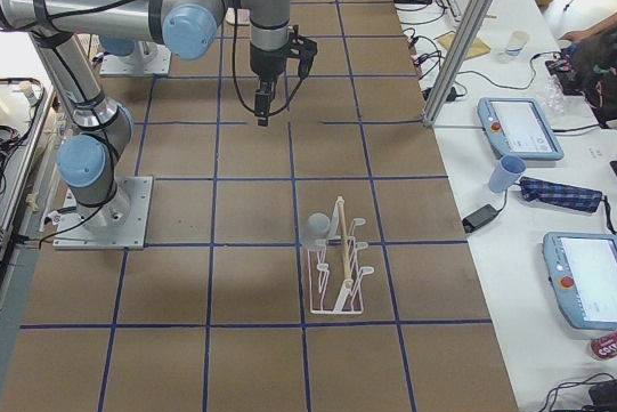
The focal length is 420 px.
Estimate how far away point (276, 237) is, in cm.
119.0
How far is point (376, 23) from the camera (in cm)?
170.1
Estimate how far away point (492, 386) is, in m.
0.98
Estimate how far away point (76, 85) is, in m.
0.98
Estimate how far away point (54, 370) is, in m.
1.01
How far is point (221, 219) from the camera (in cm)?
122.3
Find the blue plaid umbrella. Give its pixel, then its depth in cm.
(530, 188), 133.2 cm
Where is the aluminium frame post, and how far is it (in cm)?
(471, 19), 110.3 cm
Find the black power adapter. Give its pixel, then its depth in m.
(476, 219), 1.277 m
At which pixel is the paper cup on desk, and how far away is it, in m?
(517, 42), 1.673 m
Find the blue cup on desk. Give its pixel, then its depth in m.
(509, 168), 1.301 m
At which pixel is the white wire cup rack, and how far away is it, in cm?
(334, 275), 112.7 cm
